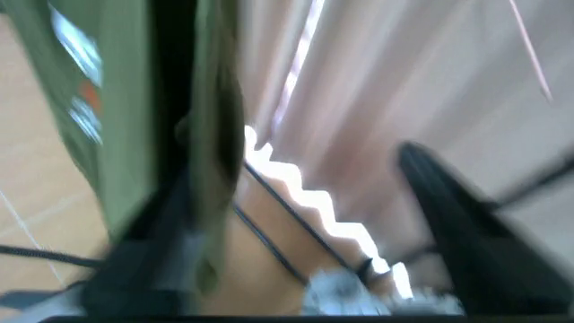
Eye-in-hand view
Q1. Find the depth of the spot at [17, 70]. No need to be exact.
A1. ~119 centimeters

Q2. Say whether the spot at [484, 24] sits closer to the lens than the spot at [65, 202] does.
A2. yes

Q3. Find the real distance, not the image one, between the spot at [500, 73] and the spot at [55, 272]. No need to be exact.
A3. ~122 centimeters

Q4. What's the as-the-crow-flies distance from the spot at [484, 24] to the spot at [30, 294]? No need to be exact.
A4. ~104 centimeters

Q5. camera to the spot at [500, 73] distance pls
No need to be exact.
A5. ~58 centimeters

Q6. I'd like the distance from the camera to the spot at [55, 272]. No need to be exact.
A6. ~84 centimeters

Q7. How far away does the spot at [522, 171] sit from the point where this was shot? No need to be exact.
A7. ~67 centimeters

